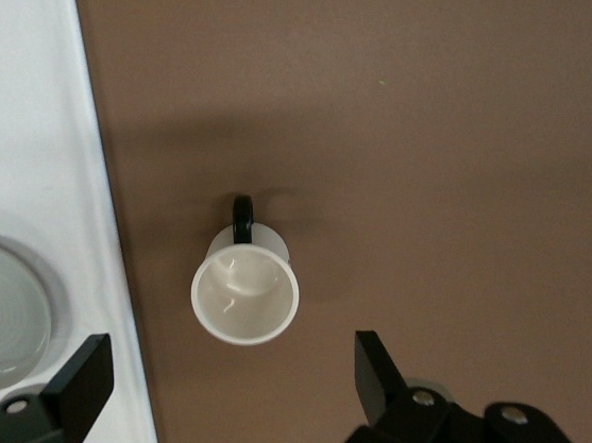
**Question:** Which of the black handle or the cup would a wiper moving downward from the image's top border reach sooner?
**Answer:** the black handle

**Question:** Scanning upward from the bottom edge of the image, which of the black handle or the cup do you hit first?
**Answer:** the cup

